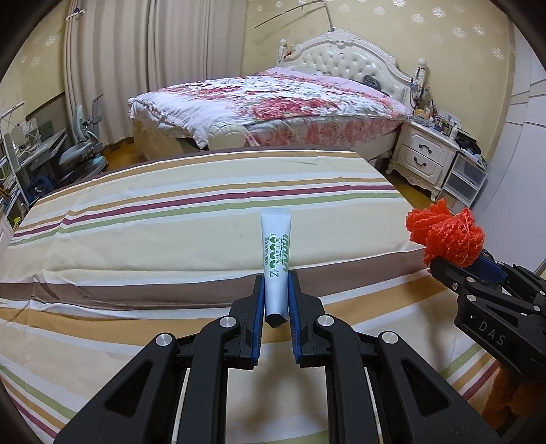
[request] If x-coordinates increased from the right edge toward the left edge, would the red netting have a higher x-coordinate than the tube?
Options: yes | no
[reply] no
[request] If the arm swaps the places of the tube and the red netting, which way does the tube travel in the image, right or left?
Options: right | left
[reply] right
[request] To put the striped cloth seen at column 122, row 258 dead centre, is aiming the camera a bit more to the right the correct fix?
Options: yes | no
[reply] no
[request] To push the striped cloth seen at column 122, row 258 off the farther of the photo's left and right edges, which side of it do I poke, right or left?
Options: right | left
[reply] left
